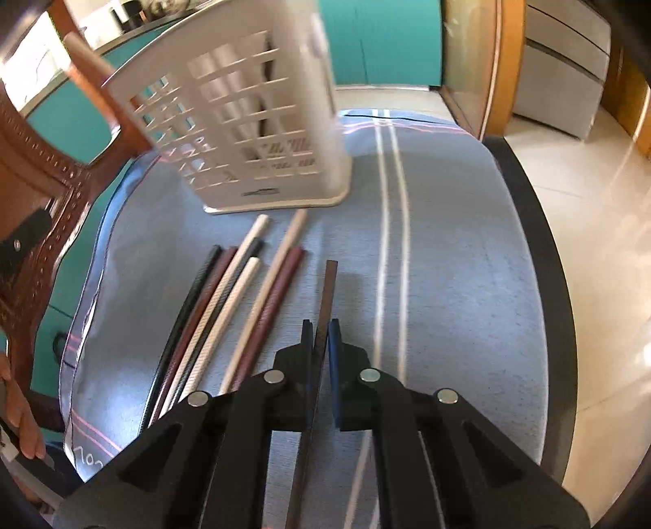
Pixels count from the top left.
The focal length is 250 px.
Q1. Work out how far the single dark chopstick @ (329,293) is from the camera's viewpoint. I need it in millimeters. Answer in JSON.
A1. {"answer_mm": 143}

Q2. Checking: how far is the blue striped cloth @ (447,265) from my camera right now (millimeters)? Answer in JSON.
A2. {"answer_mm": 133}

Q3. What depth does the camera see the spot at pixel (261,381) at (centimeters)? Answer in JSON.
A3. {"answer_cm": 7.7}

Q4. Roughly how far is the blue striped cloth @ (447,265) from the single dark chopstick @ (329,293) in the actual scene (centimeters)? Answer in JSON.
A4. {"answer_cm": 7.1}

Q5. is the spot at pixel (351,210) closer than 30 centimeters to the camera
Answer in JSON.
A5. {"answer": true}

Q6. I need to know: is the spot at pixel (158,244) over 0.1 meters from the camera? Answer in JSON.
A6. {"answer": true}

